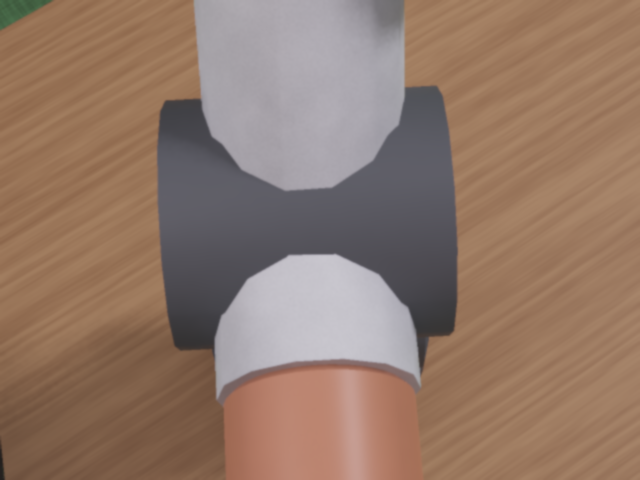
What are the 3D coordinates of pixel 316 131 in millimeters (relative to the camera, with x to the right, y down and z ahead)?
(-1, -37, 460)

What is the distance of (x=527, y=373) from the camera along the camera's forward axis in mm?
793

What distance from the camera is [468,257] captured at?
81.9cm

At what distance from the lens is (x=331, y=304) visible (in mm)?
463

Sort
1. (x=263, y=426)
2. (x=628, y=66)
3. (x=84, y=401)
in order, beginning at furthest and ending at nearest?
(x=628, y=66) > (x=84, y=401) > (x=263, y=426)

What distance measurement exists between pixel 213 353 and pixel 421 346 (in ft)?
0.487

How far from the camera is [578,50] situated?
870mm

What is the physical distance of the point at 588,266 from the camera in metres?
0.816

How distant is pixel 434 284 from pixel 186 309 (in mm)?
88

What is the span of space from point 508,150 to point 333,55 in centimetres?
41.3

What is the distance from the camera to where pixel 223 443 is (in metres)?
0.780

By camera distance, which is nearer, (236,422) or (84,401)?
(236,422)

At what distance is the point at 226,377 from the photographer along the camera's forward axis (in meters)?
0.471

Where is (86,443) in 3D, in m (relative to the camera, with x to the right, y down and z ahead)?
(-0.134, 0.117, 0.782)

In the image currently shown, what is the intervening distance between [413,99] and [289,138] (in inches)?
2.23

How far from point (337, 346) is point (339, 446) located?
0.034 m

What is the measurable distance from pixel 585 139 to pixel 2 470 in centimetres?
40.3

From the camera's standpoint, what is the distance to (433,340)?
80.1cm

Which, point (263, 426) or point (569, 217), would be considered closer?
point (263, 426)

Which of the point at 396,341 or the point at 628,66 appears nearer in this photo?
the point at 396,341

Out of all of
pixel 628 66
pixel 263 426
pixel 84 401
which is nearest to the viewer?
pixel 263 426

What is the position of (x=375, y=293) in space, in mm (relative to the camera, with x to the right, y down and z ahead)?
(19, 19, 471)

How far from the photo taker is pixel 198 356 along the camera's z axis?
80.0 cm
